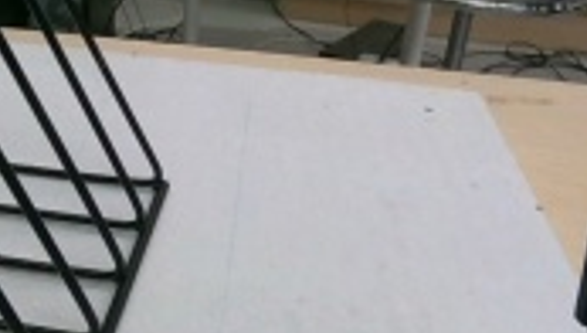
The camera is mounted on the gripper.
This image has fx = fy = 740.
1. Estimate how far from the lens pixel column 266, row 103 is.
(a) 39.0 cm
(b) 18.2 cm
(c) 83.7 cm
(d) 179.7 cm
a
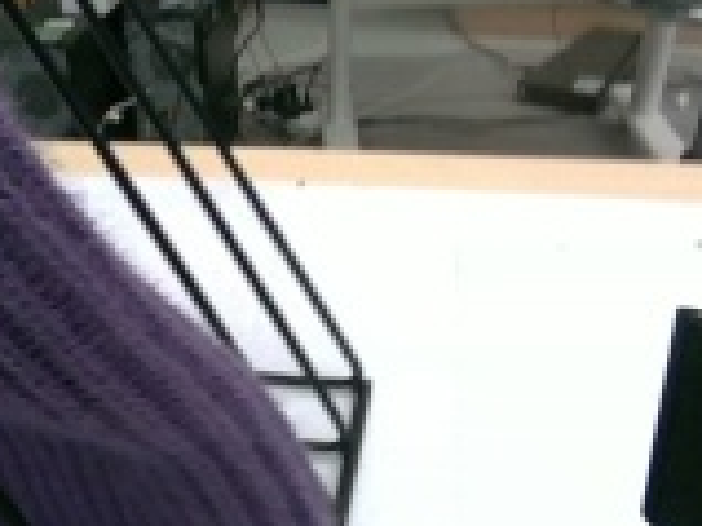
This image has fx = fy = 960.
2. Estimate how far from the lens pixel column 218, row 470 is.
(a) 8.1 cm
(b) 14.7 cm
b
